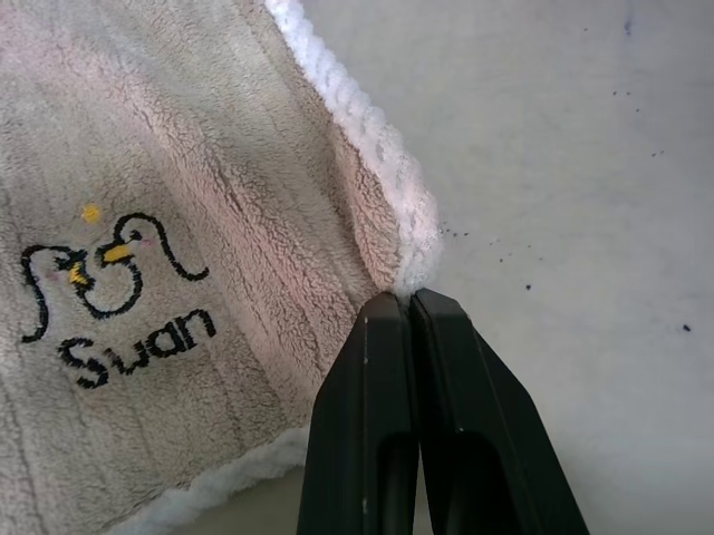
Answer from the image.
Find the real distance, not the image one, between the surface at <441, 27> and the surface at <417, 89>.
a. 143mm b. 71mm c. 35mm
c. 35mm
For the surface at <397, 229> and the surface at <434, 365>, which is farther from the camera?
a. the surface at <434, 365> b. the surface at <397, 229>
b. the surface at <397, 229>
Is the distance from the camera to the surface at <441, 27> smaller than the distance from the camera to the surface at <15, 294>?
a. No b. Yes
a. No
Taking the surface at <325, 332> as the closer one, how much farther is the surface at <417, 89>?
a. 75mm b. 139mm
a. 75mm
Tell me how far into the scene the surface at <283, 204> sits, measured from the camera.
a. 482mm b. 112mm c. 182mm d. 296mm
b. 112mm
